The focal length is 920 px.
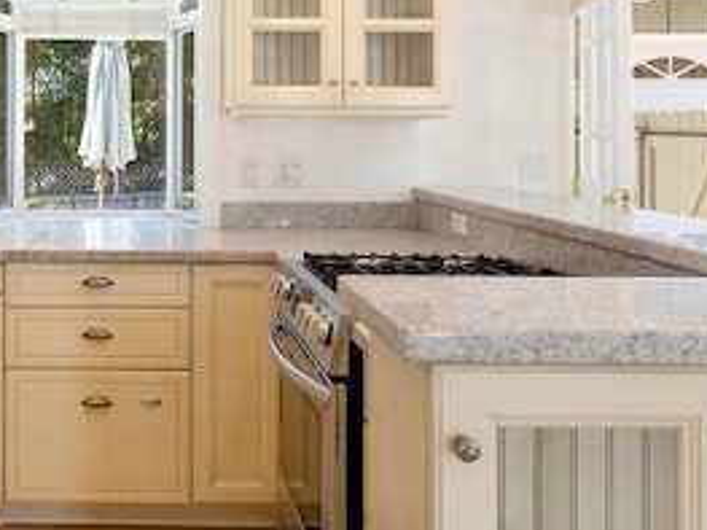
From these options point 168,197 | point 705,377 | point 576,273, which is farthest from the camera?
point 168,197

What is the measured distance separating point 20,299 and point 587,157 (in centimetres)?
200

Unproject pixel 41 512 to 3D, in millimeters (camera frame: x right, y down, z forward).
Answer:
(-969, 764, 2818)

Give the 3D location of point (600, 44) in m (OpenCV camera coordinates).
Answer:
(0.81, -0.74, 3.15)

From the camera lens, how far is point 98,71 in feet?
12.8

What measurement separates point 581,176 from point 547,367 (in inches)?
101

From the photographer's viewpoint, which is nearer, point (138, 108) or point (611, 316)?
point (611, 316)

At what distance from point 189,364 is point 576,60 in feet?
6.10

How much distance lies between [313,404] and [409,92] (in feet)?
4.78

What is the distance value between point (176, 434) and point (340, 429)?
1129mm

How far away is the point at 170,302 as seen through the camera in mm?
2767

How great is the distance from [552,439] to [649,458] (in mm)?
132

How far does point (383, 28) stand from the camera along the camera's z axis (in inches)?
122

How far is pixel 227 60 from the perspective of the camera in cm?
304

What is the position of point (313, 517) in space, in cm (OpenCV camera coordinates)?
(-10, 54, 205)

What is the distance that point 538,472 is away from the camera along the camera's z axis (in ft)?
4.09

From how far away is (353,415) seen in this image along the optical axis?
70.4 inches

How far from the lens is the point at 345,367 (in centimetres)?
179

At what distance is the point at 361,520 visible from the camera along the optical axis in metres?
1.81

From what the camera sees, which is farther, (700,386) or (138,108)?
(138,108)

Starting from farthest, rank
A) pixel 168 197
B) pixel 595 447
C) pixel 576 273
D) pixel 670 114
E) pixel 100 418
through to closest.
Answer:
pixel 670 114 > pixel 168 197 > pixel 100 418 > pixel 576 273 > pixel 595 447

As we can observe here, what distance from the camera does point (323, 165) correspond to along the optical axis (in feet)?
11.2
